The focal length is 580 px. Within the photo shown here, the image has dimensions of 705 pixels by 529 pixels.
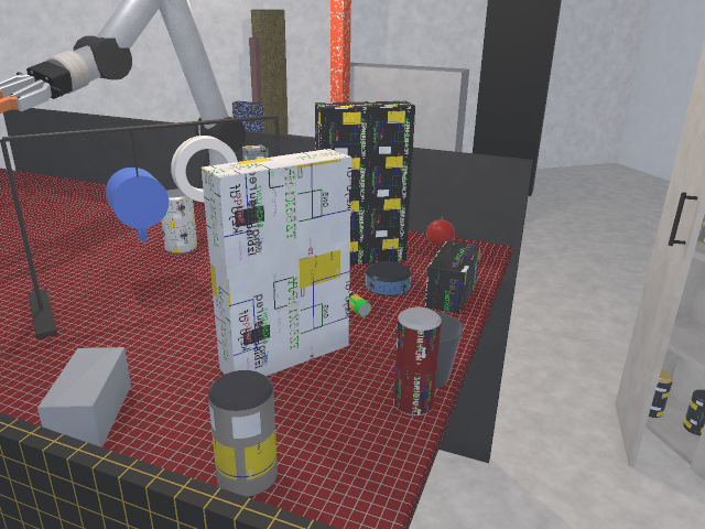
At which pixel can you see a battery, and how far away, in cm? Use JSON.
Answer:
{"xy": [359, 304], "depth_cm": 97.3}

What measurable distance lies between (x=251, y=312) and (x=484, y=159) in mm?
749

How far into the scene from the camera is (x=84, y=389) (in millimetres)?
685

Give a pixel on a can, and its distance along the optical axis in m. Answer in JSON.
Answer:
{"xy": [243, 432], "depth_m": 0.582}

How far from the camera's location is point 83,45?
3.771 feet

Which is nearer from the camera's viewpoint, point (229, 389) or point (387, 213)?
point (229, 389)

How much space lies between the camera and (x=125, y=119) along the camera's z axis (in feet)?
5.374

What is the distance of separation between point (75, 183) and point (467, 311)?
122.0 cm

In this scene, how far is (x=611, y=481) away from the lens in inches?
61.68

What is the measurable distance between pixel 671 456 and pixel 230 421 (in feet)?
5.044

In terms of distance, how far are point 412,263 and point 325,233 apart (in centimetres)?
42.2

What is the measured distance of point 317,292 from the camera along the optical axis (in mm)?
825

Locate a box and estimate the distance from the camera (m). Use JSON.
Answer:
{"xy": [373, 172], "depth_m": 1.106}

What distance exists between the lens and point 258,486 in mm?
616

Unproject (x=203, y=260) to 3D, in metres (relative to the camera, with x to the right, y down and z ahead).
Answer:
(-0.302, -0.008, 1.183)

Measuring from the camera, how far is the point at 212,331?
93.2 cm

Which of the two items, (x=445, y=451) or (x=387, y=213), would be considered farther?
(x=445, y=451)

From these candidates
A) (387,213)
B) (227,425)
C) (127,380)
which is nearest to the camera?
(227,425)

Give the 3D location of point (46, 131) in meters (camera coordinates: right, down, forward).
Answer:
(-0.924, -0.401, 1.765)

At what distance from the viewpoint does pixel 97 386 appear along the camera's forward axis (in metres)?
0.691
